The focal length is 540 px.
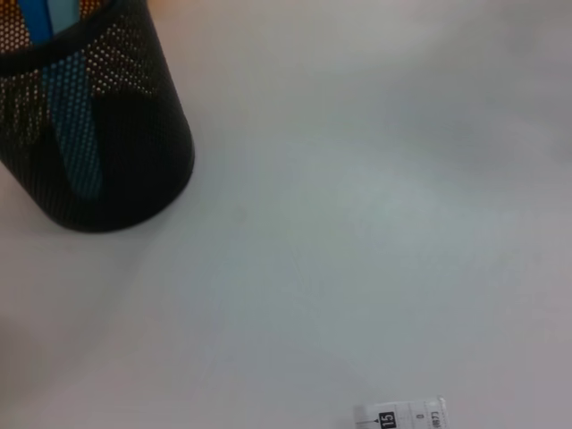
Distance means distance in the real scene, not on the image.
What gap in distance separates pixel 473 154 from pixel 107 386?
0.19m

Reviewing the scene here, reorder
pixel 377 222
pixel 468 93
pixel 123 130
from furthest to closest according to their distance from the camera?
pixel 468 93 → pixel 377 222 → pixel 123 130

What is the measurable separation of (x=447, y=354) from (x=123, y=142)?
5.88 inches

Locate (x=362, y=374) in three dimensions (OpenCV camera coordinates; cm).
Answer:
(3.1, 6.0, 20.8)

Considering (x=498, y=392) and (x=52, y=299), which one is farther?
(x=52, y=299)

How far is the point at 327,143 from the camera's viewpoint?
0.27 meters

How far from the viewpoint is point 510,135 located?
0.26 metres

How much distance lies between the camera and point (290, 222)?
24.4cm

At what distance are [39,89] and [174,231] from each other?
3.55 inches

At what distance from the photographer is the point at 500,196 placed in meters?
0.24

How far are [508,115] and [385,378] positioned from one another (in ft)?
0.47

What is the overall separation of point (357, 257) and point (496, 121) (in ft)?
0.33

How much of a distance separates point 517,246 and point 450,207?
0.03 metres

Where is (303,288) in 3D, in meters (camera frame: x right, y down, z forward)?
(0.010, 0.030, 0.228)

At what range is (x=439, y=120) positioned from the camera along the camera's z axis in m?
0.27

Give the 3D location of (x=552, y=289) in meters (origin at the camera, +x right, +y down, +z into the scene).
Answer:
(0.109, 0.029, 0.219)

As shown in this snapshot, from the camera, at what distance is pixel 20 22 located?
218 millimetres

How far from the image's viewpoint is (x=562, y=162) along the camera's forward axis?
249mm

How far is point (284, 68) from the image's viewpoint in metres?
0.29

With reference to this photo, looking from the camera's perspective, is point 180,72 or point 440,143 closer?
point 440,143

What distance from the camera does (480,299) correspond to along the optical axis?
0.719ft

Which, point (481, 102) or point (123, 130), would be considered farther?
point (481, 102)

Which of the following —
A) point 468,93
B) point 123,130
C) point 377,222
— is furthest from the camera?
point 468,93
